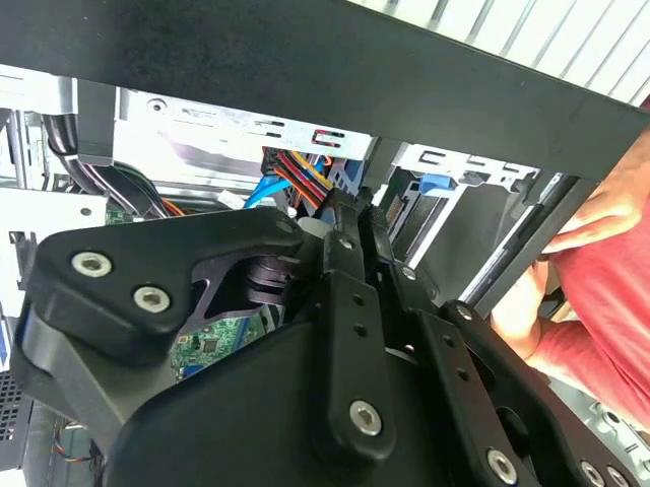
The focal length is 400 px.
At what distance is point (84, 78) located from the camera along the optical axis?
10.1 cm

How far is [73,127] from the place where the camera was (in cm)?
13.2

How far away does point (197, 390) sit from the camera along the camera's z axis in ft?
0.218

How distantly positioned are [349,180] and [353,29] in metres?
0.110

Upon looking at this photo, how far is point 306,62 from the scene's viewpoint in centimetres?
11.7

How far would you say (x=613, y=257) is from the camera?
62.6 centimetres

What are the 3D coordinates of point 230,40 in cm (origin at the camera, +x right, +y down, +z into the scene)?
(-2.5, -5.3, 10.6)

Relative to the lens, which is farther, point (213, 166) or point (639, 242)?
point (639, 242)

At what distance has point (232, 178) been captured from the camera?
0.335 m

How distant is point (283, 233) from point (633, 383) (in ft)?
2.436

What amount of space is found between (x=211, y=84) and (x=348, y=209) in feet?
0.217

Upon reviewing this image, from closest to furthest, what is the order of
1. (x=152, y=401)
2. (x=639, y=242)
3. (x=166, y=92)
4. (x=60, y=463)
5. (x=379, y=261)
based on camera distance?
1. (x=152, y=401)
2. (x=166, y=92)
3. (x=379, y=261)
4. (x=60, y=463)
5. (x=639, y=242)

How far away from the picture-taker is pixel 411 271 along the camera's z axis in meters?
0.134

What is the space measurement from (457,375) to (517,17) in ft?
1.113

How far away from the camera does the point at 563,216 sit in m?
0.210

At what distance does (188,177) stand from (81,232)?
253 millimetres

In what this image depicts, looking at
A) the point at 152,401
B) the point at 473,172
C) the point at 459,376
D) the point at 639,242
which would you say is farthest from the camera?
the point at 639,242

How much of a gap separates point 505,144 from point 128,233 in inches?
5.68

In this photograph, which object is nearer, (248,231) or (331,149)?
(248,231)

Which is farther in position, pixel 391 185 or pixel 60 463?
pixel 60 463

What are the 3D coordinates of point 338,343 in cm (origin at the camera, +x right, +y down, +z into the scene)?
(0.3, 2.0, 7.9)

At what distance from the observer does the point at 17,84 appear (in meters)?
0.100

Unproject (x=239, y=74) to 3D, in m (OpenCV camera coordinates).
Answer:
(-0.024, -0.047, 0.113)
